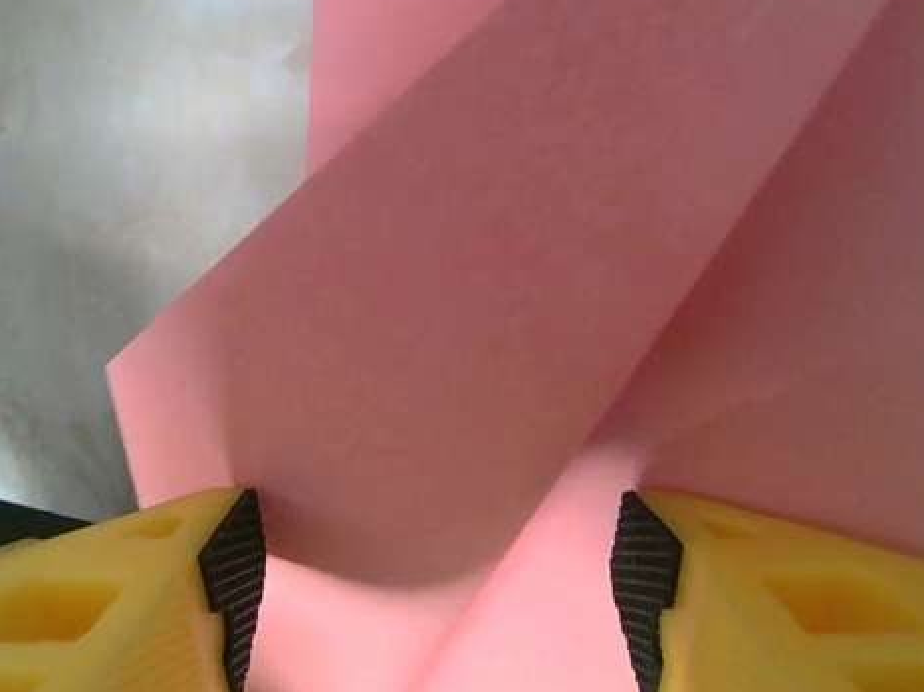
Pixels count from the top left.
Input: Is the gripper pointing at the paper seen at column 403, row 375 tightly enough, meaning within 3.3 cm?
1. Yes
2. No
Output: 1
